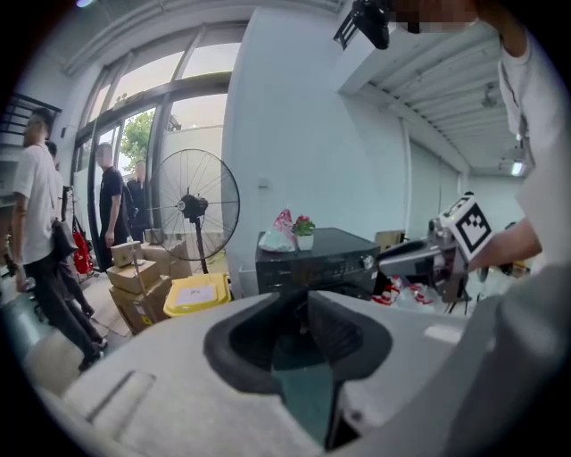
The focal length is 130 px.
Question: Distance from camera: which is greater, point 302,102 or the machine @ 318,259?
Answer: point 302,102

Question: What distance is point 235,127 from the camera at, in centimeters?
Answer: 96.8 cm

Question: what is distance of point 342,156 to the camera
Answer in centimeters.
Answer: 121.9 cm

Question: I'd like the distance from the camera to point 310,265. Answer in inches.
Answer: 19.8 in

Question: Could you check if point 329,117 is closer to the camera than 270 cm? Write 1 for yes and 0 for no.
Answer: 1

